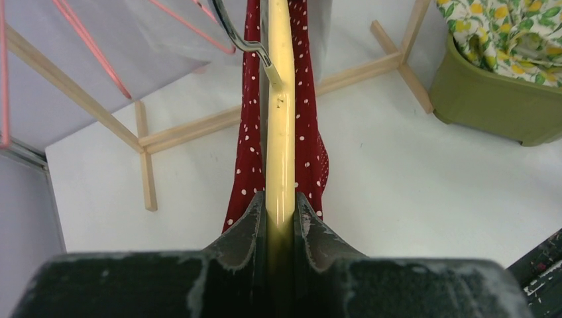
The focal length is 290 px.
Input: Can you tell how far the spot at pixel (179, 94) is from the camera?
Output: 681 mm
Input: Can you tell how far the spot at pixel (337, 36) is from the camera?
Output: 706 mm
Input: Can you tell how far the spot at pixel (370, 114) is from the camera?
Output: 603 mm
Input: Can you tell how far the spot at pixel (162, 197) is from the camera?
Output: 571 mm
Input: Can you tell how far the spot at pixel (379, 109) is from the camera?
Output: 607 mm
Input: Can you tell how far the spot at pixel (464, 95) is from the camera?
Output: 480 mm
